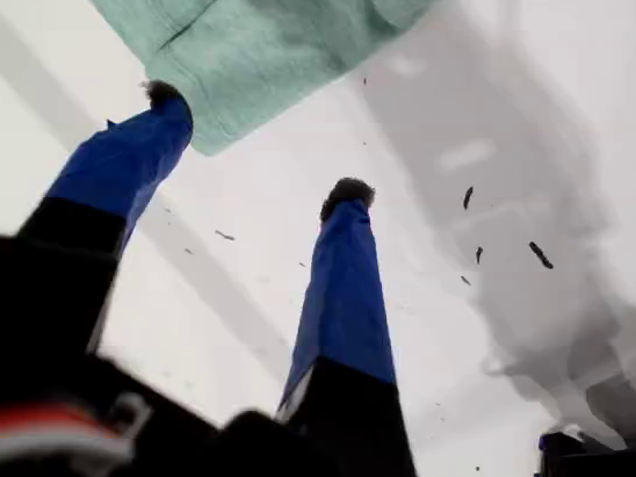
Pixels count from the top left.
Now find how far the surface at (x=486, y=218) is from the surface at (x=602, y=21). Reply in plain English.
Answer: I'd say 0.085 m.
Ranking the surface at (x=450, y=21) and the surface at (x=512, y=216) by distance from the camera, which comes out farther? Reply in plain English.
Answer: It's the surface at (x=512, y=216).
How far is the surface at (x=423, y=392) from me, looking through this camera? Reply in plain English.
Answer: The depth is 0.320 m.
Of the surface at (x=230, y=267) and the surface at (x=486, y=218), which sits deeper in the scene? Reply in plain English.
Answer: The surface at (x=230, y=267).
